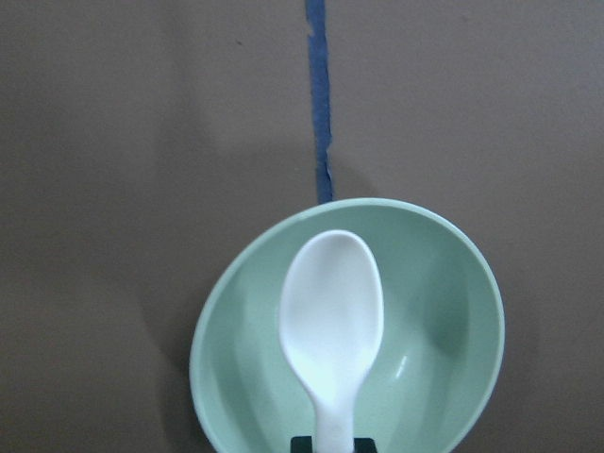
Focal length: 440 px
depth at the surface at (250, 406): 20.2 centimeters.
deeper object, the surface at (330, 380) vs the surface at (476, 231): The surface at (476, 231).
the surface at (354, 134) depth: 22.2 centimeters.
